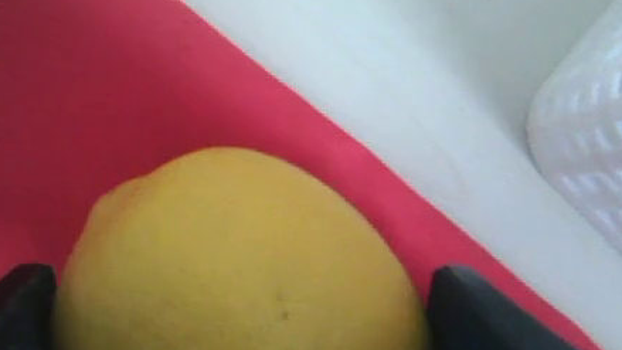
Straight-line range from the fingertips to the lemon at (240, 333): 22 millimetres.
